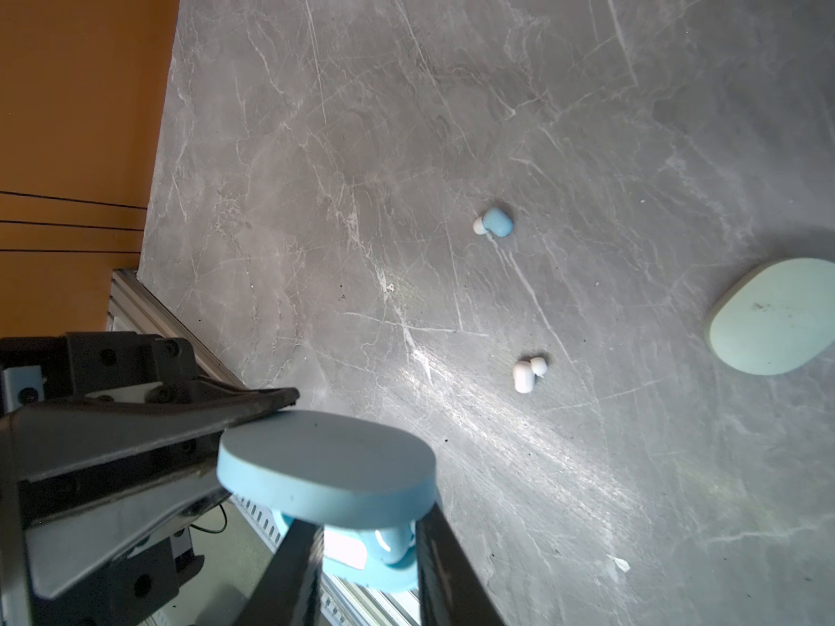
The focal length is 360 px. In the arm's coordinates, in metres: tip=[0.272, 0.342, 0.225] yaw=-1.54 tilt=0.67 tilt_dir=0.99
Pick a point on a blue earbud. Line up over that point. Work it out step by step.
Blue earbud: pixel (389, 546)
Spot straight below the gripper: (518, 356)
Gap right in the image ≈ 0.003 m
Gap up in the image ≈ -0.013 m
Image right, in the arm's axes = (cos(yaw), sin(yaw)) = (cos(-1.54), sin(-1.54)) = (0.031, -1.000)
Image up, in the arm's axes = (-sin(yaw), cos(yaw)) = (1.000, 0.031)
Move = gap right × image right + gap up × image up = 0.003 × (0.031, -1.000) + (-0.013) × (1.000, 0.031) = (-0.013, -0.003) m
New position = tip + move = (0.272, 0.342) + (-0.013, -0.003) = (0.259, 0.339) m
Distance to move = √((-0.013)² + (-0.003)²) = 0.013 m
Lined up already (within 0.02 m)? 0.013 < 0.02, so yes
